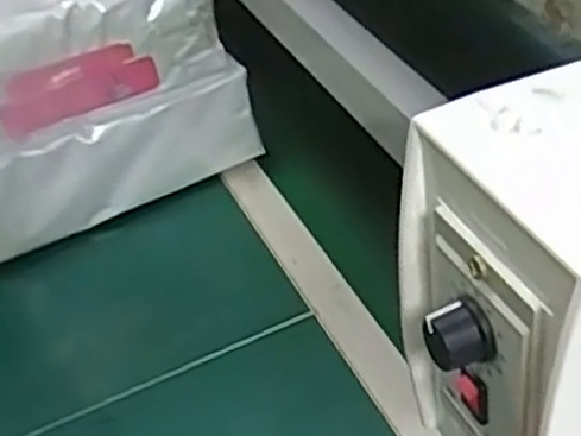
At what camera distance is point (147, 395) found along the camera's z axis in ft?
3.38

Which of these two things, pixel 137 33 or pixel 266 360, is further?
pixel 137 33

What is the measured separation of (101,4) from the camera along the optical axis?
1.38 meters

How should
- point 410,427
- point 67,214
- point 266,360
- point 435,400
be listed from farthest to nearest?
point 67,214 > point 266,360 > point 410,427 > point 435,400

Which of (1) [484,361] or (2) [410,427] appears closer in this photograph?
(1) [484,361]

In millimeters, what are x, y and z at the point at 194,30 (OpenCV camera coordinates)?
(-138, -276, 1405)

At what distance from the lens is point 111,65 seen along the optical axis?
1.34 metres

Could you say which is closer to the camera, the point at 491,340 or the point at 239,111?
the point at 491,340

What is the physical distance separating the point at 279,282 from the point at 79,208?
0.995 feet

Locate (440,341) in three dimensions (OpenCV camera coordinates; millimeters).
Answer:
(50, 41, 299)

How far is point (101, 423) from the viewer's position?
1.04 m

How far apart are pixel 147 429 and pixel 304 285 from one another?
0.853ft

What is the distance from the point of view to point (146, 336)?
1.34 m

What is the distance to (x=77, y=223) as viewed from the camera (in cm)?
136.7

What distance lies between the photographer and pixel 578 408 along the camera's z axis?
10.22 inches

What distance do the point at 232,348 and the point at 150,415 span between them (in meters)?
0.12

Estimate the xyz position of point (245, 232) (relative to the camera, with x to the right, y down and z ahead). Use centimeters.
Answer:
(-6.9, 2.4, 145.9)

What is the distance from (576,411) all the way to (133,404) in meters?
0.83

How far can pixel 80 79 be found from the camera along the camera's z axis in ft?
4.37

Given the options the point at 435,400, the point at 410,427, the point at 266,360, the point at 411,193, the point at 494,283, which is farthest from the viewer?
the point at 266,360

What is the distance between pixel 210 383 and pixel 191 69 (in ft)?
1.84

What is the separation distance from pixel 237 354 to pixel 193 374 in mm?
54

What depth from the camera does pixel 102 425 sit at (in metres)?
1.04
